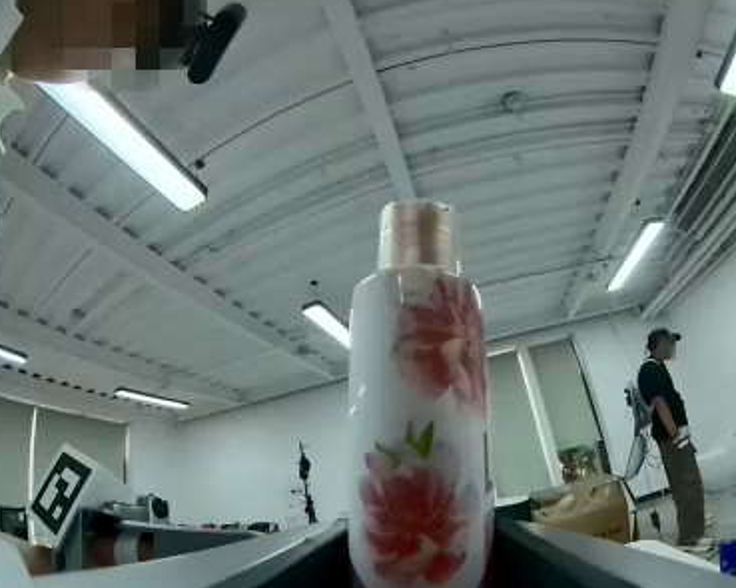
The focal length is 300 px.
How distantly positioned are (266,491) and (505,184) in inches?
207.00

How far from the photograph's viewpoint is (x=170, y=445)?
5.12 m

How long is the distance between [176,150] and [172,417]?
5.81 m

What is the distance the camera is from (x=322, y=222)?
2.35 meters

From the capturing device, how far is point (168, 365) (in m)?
3.90

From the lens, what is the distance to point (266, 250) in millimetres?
2505

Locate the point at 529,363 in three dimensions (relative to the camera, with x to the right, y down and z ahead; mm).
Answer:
(2354, 945, 3901)

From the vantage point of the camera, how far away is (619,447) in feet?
9.09

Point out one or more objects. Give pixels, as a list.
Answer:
- bottle (421,463)

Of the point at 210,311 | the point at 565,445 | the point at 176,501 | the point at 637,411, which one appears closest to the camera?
the point at 637,411

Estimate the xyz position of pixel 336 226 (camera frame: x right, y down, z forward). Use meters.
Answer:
(-0.248, -0.524, 2.396)

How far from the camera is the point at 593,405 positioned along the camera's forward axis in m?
3.25

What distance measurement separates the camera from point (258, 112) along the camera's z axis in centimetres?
162.6

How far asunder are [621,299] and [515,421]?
2412 millimetres

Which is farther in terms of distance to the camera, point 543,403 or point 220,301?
point 543,403

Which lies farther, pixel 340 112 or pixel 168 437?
pixel 168 437

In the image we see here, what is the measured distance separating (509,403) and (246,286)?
3.67 metres

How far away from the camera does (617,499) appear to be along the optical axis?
157.5 centimetres
